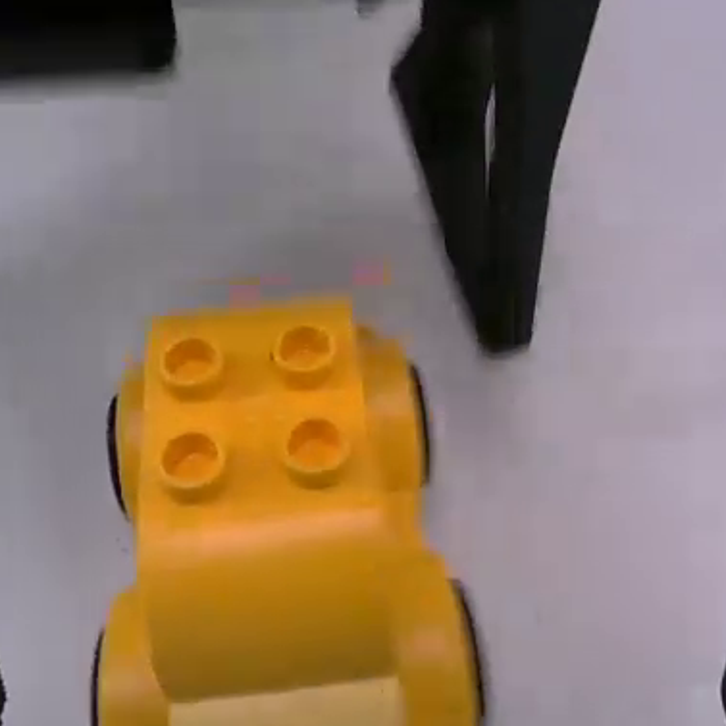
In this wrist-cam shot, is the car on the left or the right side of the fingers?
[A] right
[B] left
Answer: [B]
